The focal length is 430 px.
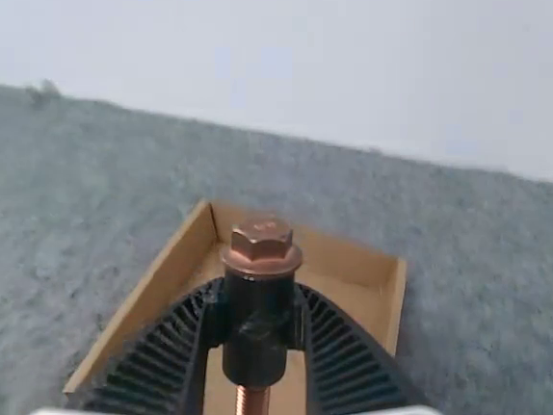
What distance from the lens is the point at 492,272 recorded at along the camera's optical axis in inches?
12.98

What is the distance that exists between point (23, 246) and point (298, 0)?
0.946 feet

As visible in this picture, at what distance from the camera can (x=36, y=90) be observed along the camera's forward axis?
48.0cm

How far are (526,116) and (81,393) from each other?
1.298 feet

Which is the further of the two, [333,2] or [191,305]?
[333,2]

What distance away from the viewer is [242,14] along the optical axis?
1.203 feet

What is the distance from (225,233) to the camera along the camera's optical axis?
0.335 metres

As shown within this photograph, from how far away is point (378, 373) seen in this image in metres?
0.086

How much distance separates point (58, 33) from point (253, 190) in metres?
0.248

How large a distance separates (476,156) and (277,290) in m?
0.357

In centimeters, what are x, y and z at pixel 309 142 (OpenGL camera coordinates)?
(3.3, 6.4, -42.8)

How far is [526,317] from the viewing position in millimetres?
304

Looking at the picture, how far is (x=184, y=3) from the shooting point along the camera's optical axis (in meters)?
0.373

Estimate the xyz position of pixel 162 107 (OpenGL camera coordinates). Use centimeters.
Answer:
(-11.9, 10.4, -45.5)

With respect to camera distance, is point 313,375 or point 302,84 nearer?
point 313,375

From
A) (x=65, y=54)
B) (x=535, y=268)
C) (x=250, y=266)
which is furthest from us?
(x=65, y=54)

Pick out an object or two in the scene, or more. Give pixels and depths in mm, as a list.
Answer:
- box (175,269): 298 mm

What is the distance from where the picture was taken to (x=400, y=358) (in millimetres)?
281
